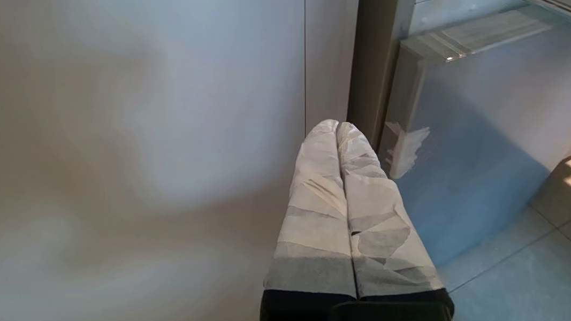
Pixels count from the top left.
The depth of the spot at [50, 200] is 36.8cm.
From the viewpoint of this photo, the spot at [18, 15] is 25.7cm away.
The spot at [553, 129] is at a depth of 68.0cm.
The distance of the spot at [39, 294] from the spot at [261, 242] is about 31.7cm.
